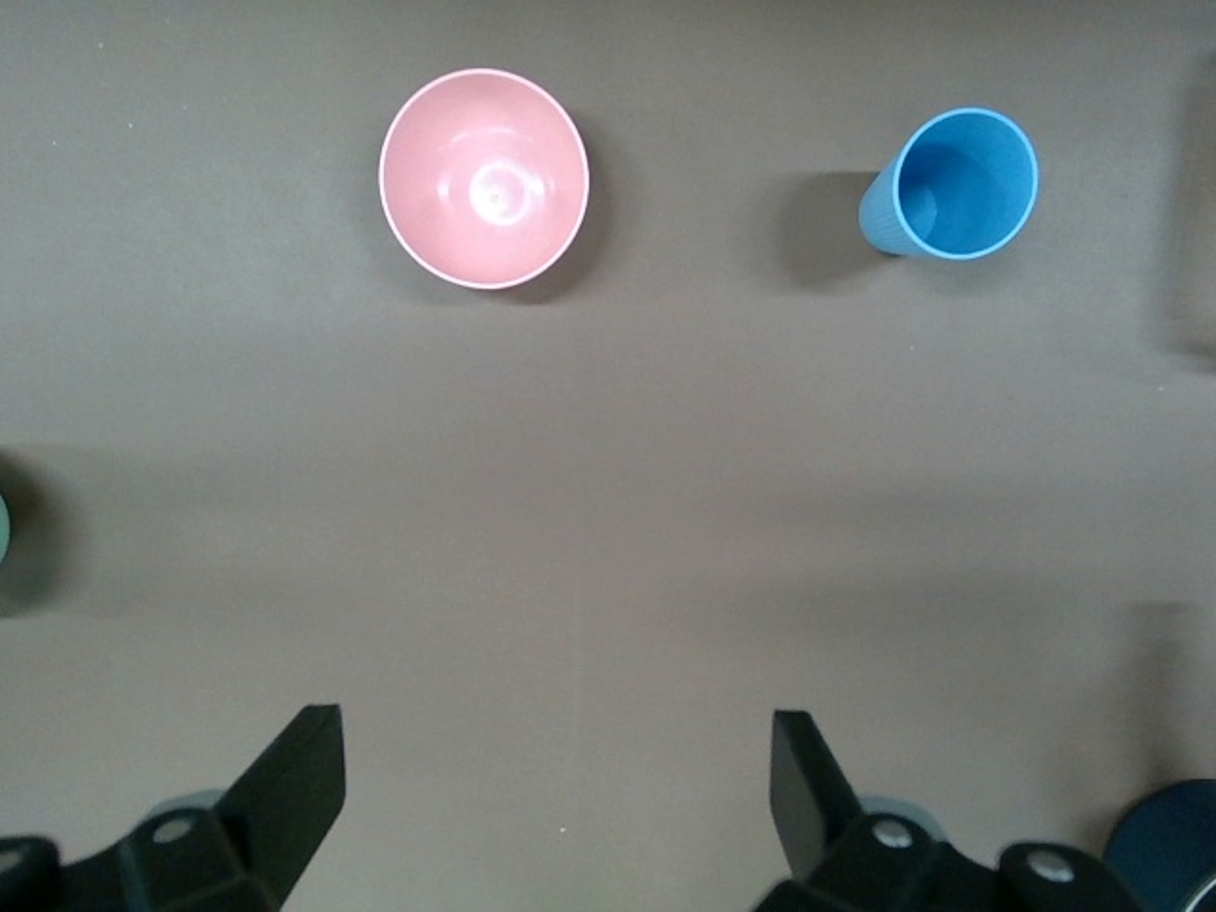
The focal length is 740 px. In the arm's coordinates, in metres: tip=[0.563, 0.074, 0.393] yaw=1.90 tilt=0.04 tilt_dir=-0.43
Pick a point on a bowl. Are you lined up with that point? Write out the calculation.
Bowl: at (483, 156)
Where the gripper would land: (606, 462)
Offset right in the picture ~ -0.081 m
Offset up in the picture ~ 0.218 m
Picture right, in the arm's axes = (cos(yaw), sin(yaw)) = (cos(1.90), sin(1.90)) = (-0.323, 0.946)
Picture up, in the arm's axes = (-sin(yaw), cos(yaw)) = (-0.946, -0.323)
Move = offset right * picture right + offset up * picture up = -0.081 * (-0.323, 0.946) + 0.218 * (-0.946, -0.323) = (-0.180, -0.147) m
New position = tip + move = (0.563, 0.074) + (-0.180, -0.147) = (0.383, -0.073) m
Distance to move = sqrt((-0.180)**2 + (-0.147)**2) = 0.232 m
Lined up (within 0.02 m)? 0.232 >= 0.02, so no
